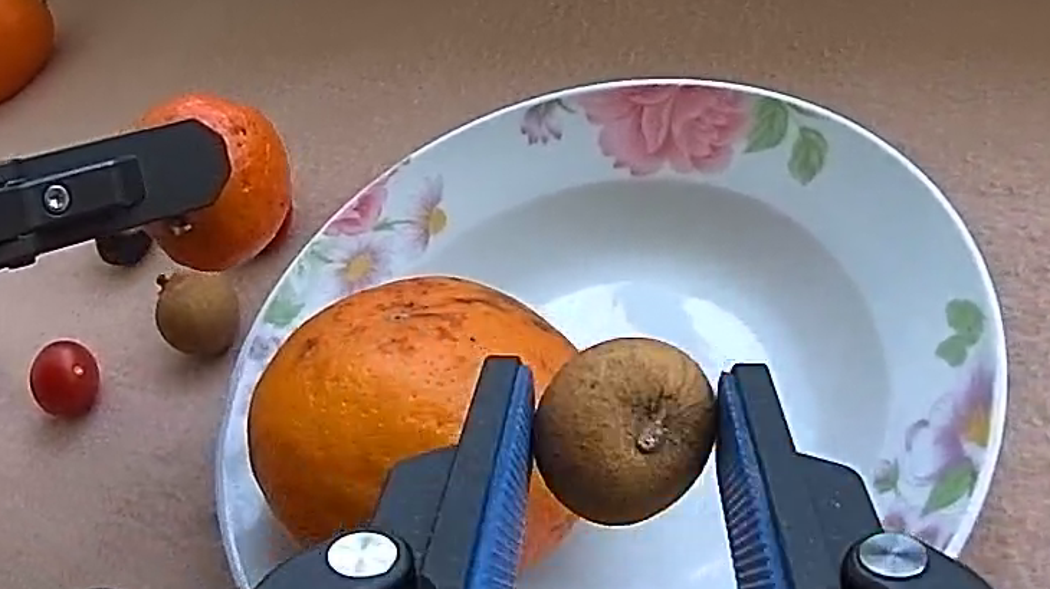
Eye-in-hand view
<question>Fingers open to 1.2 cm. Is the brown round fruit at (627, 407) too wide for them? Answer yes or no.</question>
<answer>yes</answer>
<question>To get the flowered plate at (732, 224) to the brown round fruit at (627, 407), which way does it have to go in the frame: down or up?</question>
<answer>down</answer>
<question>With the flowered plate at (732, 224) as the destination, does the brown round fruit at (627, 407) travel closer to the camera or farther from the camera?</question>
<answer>farther</answer>
